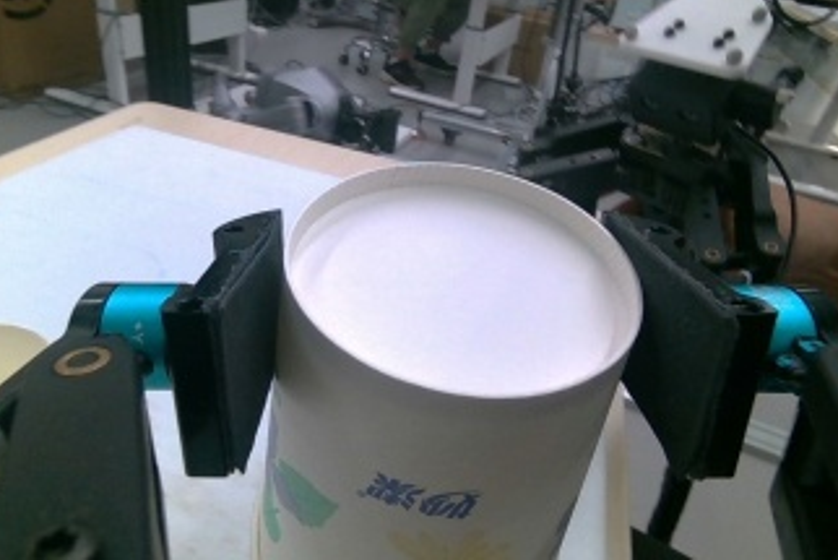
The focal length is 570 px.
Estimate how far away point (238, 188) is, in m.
0.52
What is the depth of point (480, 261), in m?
0.10
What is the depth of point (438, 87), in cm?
299.6
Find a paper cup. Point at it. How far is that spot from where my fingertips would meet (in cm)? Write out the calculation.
Where the fingertips would meet: pixel (438, 284), depth ≈ 11.4 cm
Paper cup: pixel (461, 311), depth ≈ 8.7 cm
Ahead = object depth - fingertip depth = 8.7 - 11.4 = -2.7 cm
Right of the fingertips ≈ 0.1 cm
Down from the fingertips ≈ 0.2 cm
Distance = √(ahead² + right² + down²) = √((-2.7)² + 0.1² + 0.2²) = 2.7 cm
